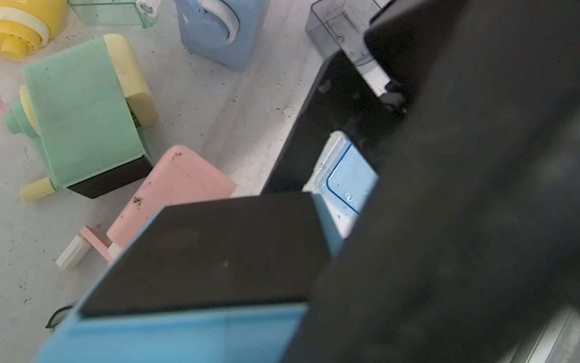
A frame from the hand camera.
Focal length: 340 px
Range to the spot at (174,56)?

24.2 centimeters

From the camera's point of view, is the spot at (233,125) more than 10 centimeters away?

Yes

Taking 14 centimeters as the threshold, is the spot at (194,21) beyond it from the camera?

Yes

